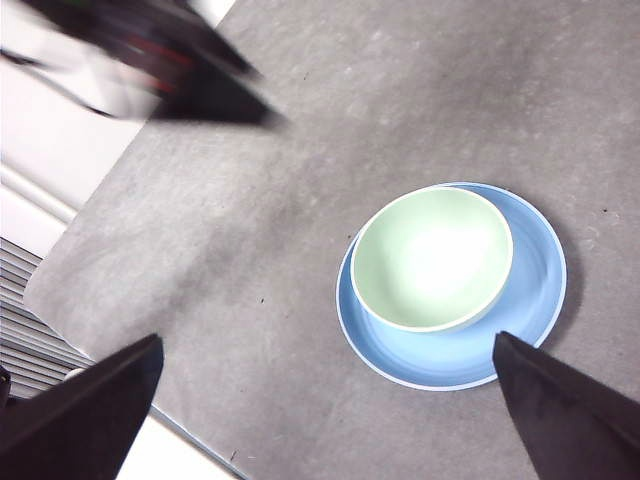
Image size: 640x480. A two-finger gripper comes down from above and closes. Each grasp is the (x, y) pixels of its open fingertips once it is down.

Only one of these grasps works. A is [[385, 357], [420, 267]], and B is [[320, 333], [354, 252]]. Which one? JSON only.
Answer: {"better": "A", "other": "slips"}

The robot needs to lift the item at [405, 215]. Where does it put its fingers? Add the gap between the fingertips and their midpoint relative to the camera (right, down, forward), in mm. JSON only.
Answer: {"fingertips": [[356, 309], [417, 277]], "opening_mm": 62, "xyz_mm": [53, 50, 405]}

